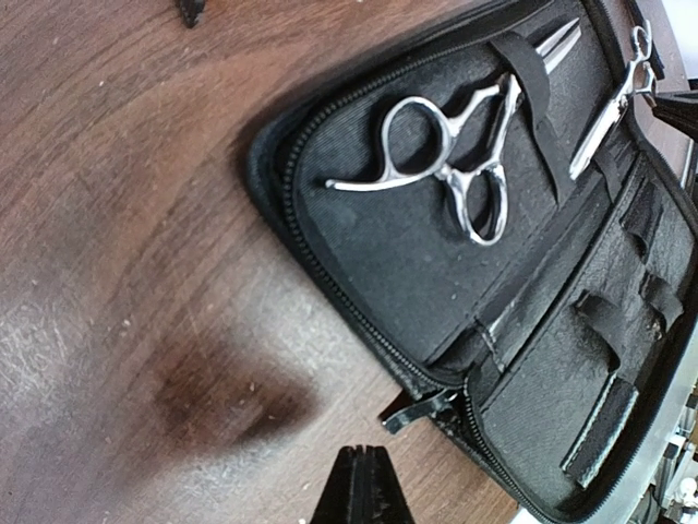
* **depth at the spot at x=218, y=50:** 8.0 cm.
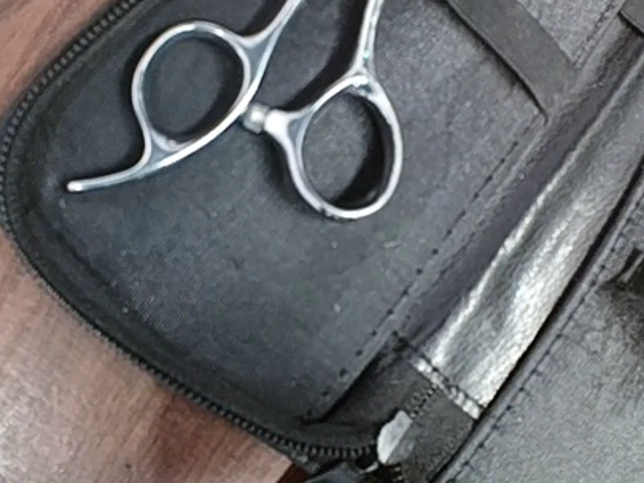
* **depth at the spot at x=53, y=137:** 9.3 cm.
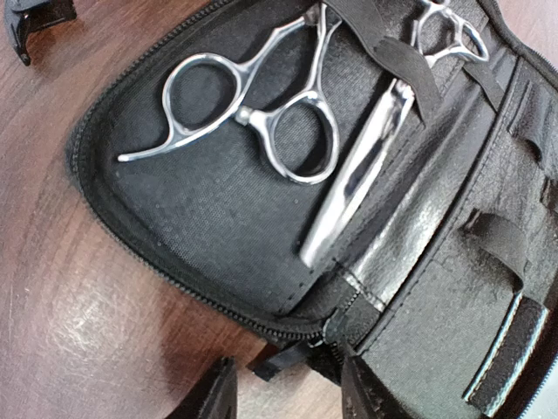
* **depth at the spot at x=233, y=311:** 8.1 cm.
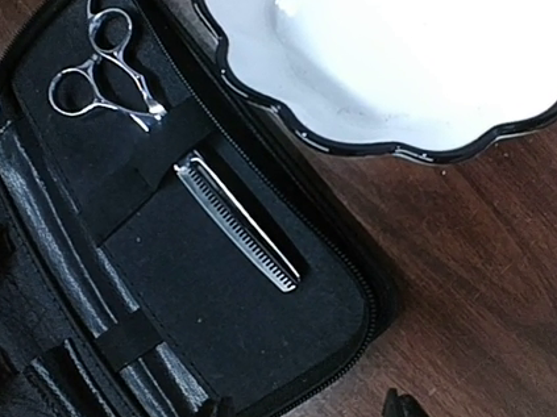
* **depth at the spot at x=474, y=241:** 15.7 cm.
